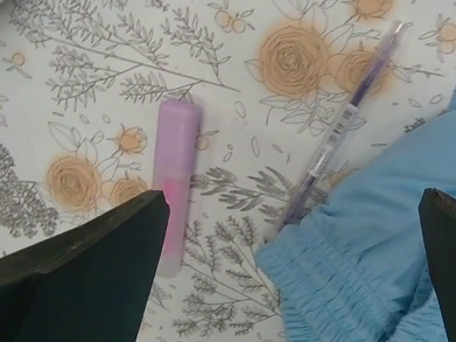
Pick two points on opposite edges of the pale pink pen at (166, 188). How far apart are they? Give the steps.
Real size ≈ 2.3 cm
Edges: (151, 186), (189, 191)
Size in pixels = sqrt((189 - 151)^2 + (191 - 186)^2) = 38 px
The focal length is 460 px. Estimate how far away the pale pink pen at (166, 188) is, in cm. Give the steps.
Distance from the camera = focal length * real size / size in pixels = 460 * 2.3 / 38 = 27.8 cm
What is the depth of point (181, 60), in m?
0.28
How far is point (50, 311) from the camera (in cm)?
8.0
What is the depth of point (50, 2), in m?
0.28
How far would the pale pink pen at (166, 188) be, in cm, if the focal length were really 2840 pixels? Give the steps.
Distance from the camera = focal length * real size / size in pixels = 2840 * 2.3 / 38 = 171.9 cm
